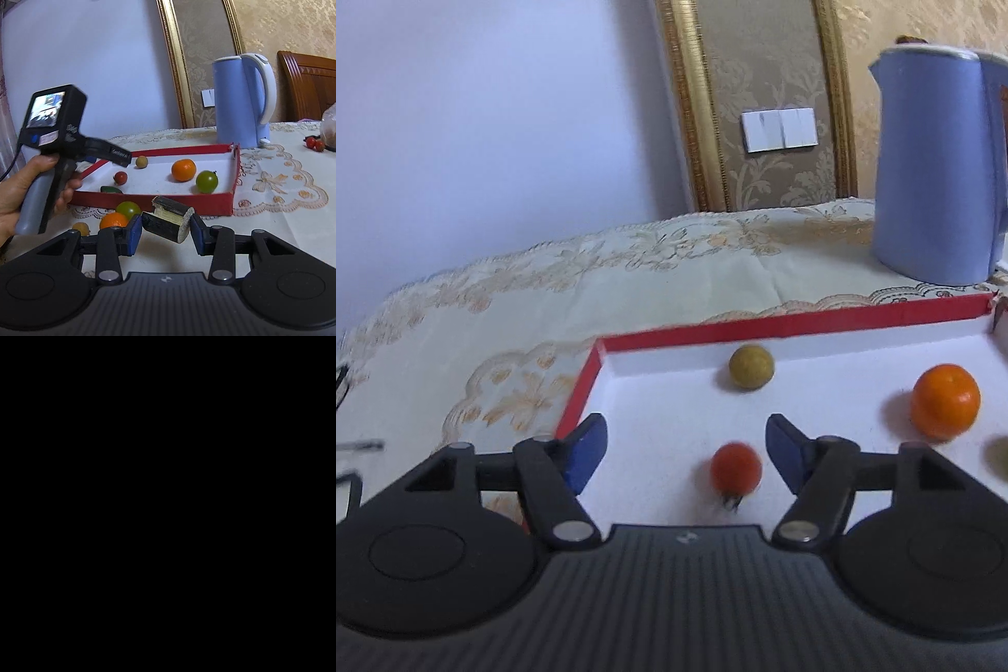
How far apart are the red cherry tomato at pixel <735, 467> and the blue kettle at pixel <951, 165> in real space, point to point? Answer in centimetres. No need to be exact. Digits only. 31
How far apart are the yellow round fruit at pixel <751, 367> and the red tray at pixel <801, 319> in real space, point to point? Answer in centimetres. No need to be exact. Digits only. 5
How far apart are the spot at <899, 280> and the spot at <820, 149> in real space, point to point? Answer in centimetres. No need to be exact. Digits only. 59
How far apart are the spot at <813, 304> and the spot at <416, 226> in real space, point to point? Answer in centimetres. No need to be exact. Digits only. 92
